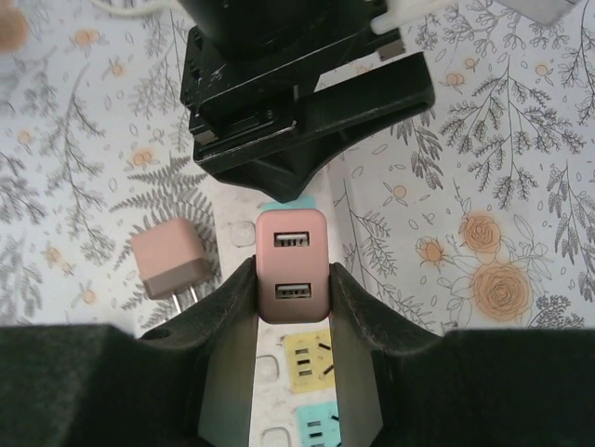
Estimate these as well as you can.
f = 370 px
**Question:** How far away from the viewer does pixel (245, 235) sit?
**Answer:** 23 cm

**Question:** please estimate depth for pixel (24, 280)
**Answer:** 26 cm

**Question:** Which has the larger distance to the camera, pixel (571, 90) or pixel (228, 77)?
**Answer:** pixel (571, 90)

**Question:** What depth would a depth sensor at the camera report for pixel (365, 131)?
**Answer:** 15 cm

**Question:** what depth is pixel (23, 212) at
**Answer:** 27 cm

**Question:** Tell me how far into the scene pixel (296, 316) sits, measured from the camera.
**Answer:** 12 cm

